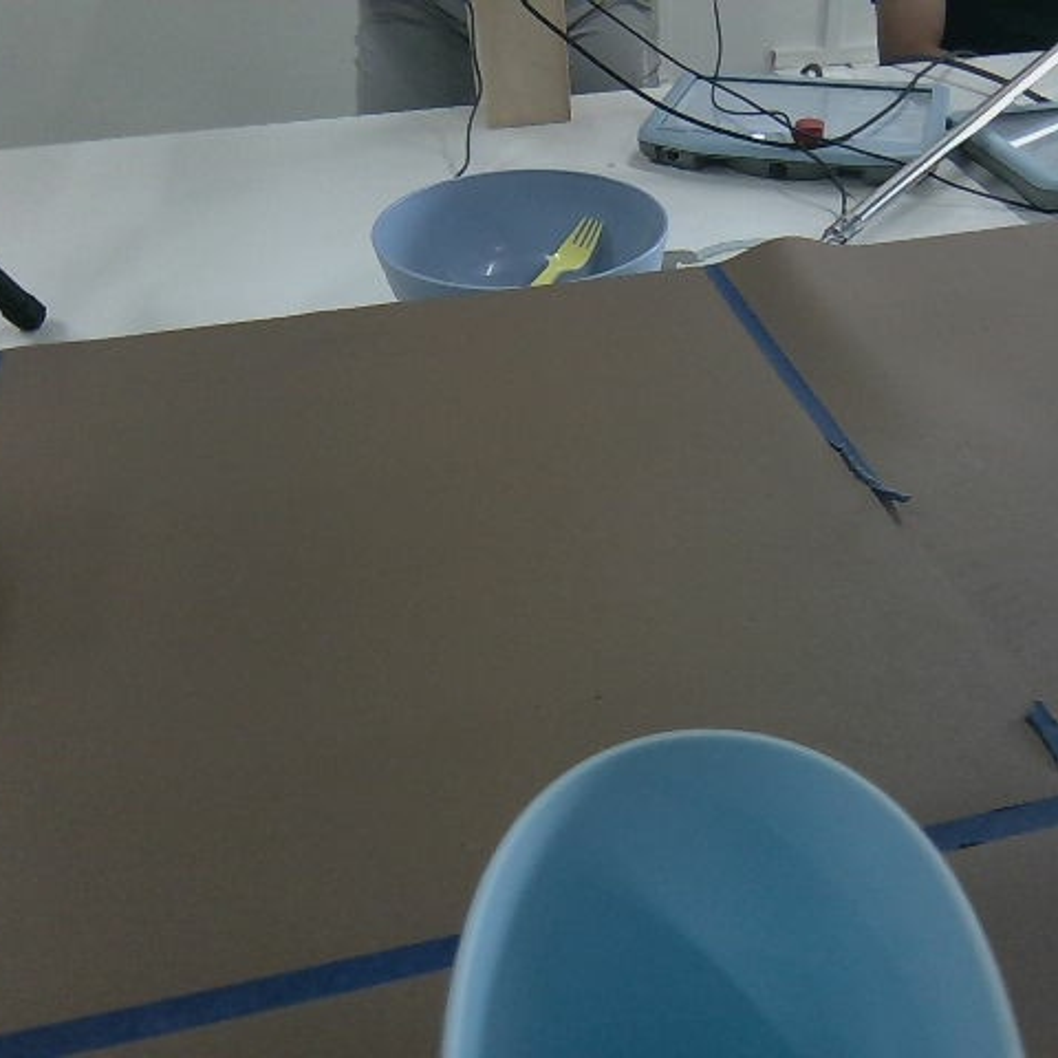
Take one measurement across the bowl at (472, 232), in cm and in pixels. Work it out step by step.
True size ≈ 19.7 cm
Edge pixels: (373, 246), (664, 210)
Size in pixels = √((664 − 373)² + (246 − 210)²) = 293 px
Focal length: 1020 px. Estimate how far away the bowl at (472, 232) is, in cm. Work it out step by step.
Depth = focal length × true size ÷ size in pixels = 1020 × 19.7 ÷ 293 = 68.6 cm
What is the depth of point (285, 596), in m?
0.396
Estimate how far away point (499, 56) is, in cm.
106.5
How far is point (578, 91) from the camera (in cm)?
130.9
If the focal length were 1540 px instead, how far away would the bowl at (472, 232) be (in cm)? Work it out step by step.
Depth = focal length × true size ÷ size in pixels = 1540 × 19.7 ÷ 293 = 103.5 cm
